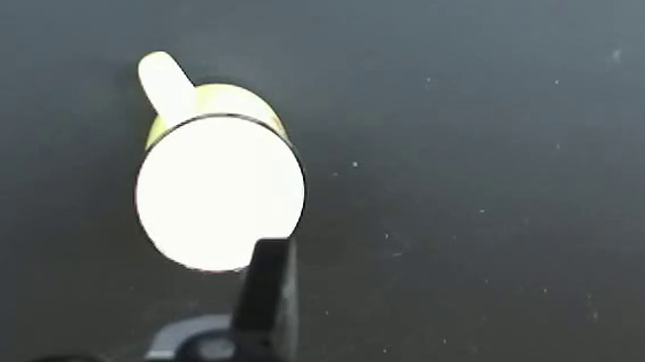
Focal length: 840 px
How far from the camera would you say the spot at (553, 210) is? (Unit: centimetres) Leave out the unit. 60.3
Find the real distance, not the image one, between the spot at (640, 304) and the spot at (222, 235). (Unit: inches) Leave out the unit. 13.9
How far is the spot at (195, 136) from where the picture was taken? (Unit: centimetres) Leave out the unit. 45.6
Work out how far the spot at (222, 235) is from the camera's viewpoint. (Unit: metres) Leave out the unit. 0.481
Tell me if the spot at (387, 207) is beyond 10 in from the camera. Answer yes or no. yes
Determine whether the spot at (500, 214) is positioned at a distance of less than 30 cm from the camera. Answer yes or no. no
